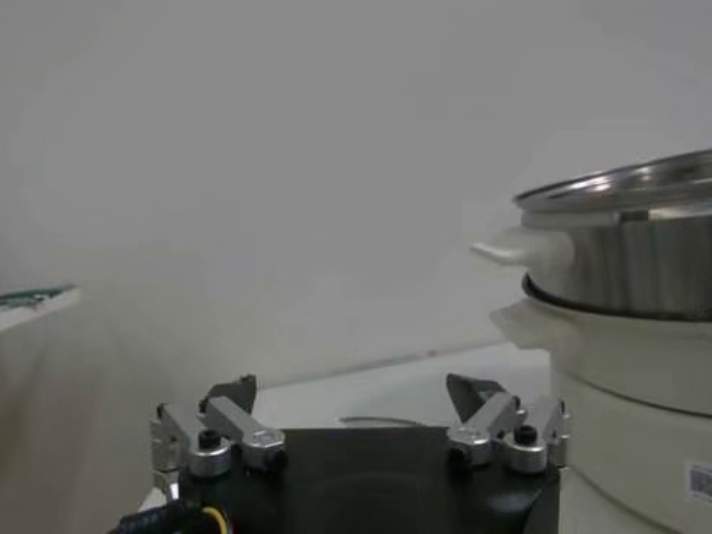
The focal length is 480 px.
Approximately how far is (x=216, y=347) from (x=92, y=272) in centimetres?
22.0

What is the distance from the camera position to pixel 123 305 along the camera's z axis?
27.52 inches

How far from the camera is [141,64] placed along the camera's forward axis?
2.130 feet

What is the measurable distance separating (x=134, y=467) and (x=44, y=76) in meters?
0.61

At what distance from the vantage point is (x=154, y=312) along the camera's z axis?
70.0cm

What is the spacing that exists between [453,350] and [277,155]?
376 millimetres

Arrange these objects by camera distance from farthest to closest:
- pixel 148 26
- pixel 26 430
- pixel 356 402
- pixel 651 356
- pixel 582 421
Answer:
pixel 26 430, pixel 148 26, pixel 356 402, pixel 582 421, pixel 651 356

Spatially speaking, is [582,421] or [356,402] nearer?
[582,421]

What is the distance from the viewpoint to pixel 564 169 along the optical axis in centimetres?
66.1

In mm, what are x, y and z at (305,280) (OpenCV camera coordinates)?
(-75, 20, 690)

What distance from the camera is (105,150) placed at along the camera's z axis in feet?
2.19

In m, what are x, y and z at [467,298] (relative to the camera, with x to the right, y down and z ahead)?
(0.158, 0.045, 0.691)

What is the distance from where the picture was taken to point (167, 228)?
2.236 ft

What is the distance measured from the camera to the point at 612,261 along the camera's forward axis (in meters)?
0.28

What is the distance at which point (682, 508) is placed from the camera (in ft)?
0.93

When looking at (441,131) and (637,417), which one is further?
(441,131)

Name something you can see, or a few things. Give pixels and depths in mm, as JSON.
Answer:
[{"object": "steamer", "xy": [672, 334], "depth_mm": 264}, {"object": "small square sticker", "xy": [702, 485], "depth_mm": 271}]

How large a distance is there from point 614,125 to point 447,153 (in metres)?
0.22
